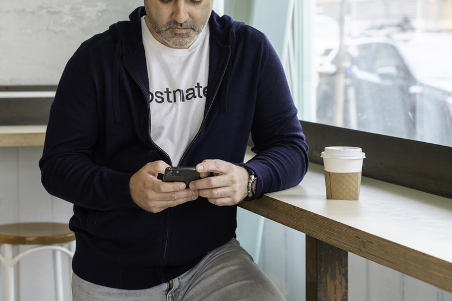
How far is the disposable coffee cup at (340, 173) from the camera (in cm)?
167.5
